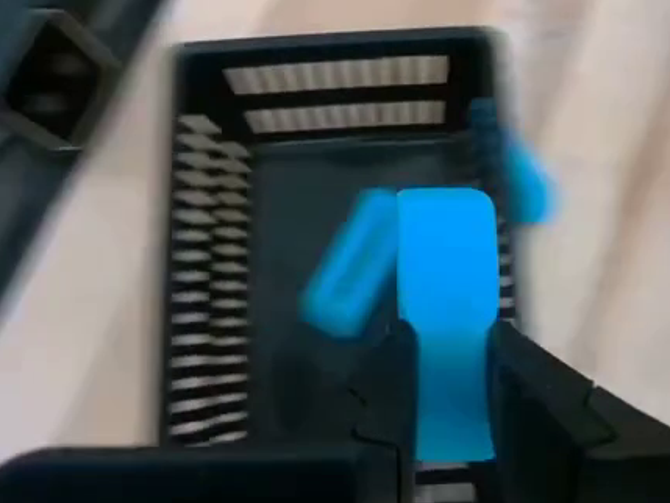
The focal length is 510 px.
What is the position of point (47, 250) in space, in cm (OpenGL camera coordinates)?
(-12.1, 0.0, -23.0)

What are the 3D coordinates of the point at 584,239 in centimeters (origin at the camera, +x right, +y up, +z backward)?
(10.3, 0.5, -19.7)

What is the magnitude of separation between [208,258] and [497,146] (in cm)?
11.1

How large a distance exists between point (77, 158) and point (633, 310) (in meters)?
0.244

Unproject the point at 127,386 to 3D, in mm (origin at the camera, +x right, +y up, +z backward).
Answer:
(-83, -55, -214)

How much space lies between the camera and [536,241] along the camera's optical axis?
0.654 feet

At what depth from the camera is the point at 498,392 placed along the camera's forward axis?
0.275ft

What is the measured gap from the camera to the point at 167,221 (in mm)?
175

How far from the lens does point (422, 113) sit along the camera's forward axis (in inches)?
7.96

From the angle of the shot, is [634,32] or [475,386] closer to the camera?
[475,386]

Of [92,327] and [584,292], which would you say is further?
[92,327]

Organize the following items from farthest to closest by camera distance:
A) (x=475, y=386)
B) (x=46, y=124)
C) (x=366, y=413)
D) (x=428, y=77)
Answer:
(x=46, y=124) → (x=428, y=77) → (x=475, y=386) → (x=366, y=413)

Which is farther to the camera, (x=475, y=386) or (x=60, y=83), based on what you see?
(x=60, y=83)

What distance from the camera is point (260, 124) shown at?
0.698 ft

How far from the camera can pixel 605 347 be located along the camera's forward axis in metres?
0.188

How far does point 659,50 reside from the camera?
0.206 meters

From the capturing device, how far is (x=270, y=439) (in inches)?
7.91

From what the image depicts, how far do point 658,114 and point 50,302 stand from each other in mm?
270

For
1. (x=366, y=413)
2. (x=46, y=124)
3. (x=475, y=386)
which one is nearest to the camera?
(x=366, y=413)

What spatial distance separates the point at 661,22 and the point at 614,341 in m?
0.144

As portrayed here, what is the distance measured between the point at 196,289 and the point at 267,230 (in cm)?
4.3

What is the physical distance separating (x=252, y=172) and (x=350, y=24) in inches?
3.20

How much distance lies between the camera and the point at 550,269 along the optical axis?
19.7 centimetres
